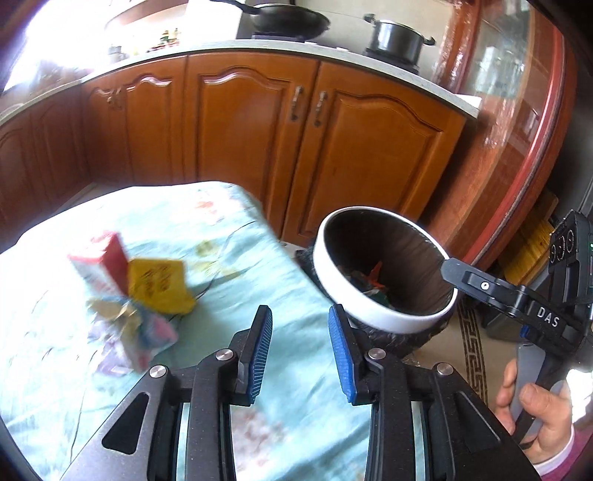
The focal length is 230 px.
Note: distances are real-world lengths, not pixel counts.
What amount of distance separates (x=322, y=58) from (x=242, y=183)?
1.666ft

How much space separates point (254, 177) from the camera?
753mm

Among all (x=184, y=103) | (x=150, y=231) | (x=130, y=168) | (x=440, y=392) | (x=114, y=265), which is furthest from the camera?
(x=130, y=168)

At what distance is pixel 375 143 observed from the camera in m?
0.582

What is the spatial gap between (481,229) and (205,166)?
3.106 ft

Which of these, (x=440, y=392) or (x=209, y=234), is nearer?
(x=440, y=392)

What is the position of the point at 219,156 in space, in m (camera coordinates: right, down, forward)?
(-0.286, -0.342, 0.724)

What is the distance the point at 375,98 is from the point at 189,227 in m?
0.568

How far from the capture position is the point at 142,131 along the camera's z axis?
2.281ft

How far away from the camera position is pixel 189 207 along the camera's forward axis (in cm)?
29.3

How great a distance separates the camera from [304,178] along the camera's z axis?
2.341ft

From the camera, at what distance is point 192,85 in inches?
21.67

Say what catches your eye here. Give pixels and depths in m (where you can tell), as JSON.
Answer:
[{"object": "pale speckled countertop", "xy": [222, 45]}, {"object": "tabletop", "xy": [237, 236], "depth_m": 0.266}, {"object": "black frying pan", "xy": [289, 16]}, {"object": "dark lidded pot", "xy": [398, 37]}]

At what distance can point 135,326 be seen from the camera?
123 millimetres

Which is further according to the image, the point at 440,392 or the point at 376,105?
the point at 376,105

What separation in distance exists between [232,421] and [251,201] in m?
0.303

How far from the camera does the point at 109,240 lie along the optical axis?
12.5 cm

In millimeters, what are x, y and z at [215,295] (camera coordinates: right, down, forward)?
(-81, 41, 208)
